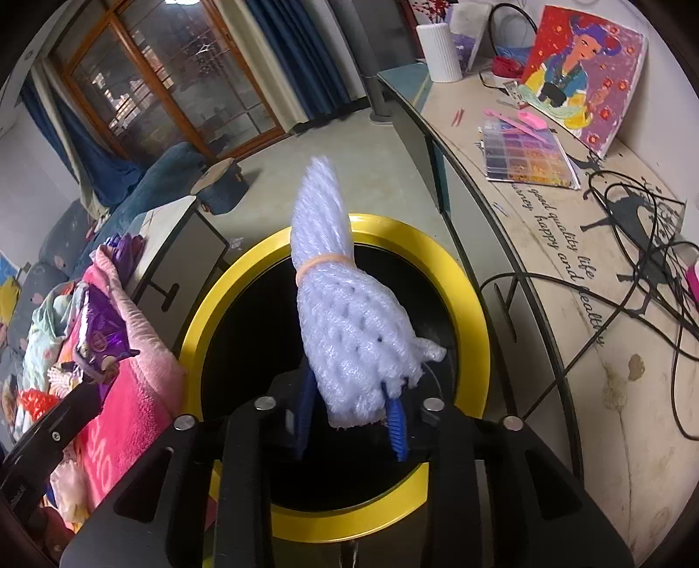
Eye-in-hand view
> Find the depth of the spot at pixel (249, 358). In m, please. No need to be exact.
approximately 0.3 m
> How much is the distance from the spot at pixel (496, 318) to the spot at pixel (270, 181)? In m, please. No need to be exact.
approximately 1.5 m
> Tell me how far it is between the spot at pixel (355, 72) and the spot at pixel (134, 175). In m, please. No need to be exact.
approximately 2.0 m
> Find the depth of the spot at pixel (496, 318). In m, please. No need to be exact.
approximately 0.4 m
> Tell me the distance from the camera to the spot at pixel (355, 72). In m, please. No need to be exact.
approximately 1.5 m
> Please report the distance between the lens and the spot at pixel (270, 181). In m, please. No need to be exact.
approximately 1.5 m
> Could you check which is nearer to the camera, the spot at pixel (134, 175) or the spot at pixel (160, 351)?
the spot at pixel (160, 351)
